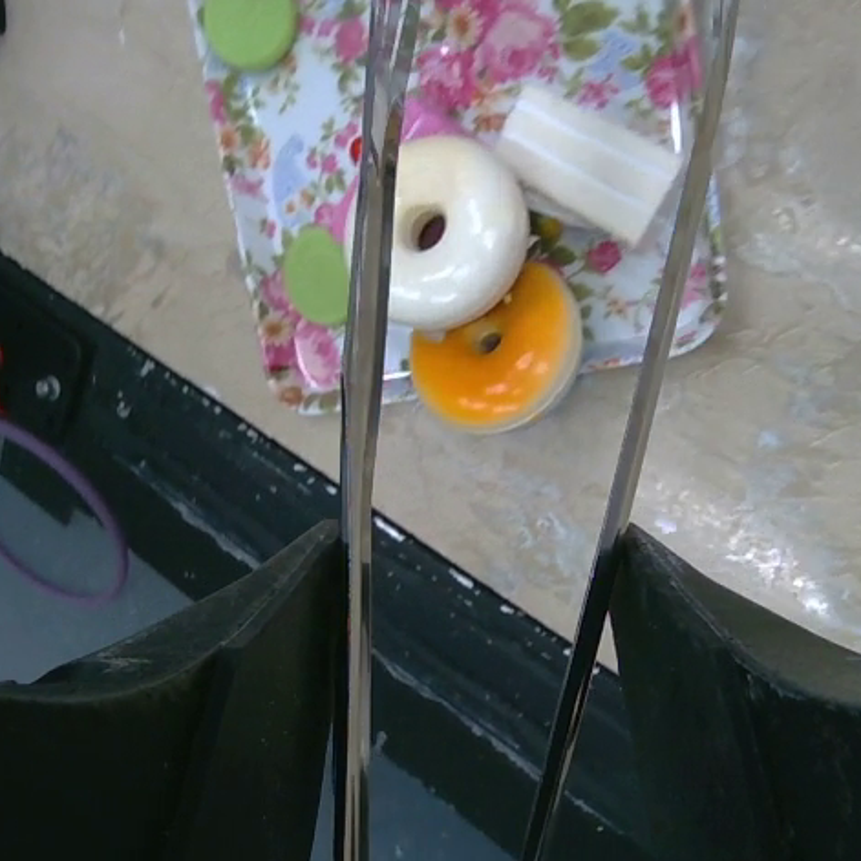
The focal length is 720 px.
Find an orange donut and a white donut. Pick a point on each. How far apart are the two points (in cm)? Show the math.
Orange donut: pixel (499, 357), depth ~ 26.5 cm
White donut: pixel (456, 231), depth ~ 24.3 cm
Offset in the image plane ~ 4.3 cm
Depth offset = 26.5 - 24.3 = 2.2 cm
Distance = sqrt(offset in the image plane**2 + depth offset**2) = sqrt(4.3**2 + 2.2**2) = 4.8 cm
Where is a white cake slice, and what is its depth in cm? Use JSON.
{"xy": [593, 161], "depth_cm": 25.1}
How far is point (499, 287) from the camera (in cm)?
24.6
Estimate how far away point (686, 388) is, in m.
0.285
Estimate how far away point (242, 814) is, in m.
0.081
